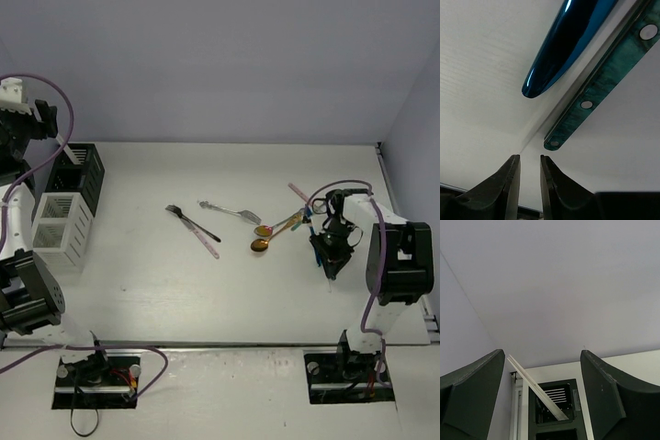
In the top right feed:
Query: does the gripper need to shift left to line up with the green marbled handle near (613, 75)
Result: No
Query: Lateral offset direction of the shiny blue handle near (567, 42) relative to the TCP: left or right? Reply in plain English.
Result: The shiny blue handle near (567, 42) is positioned to the gripper's right.
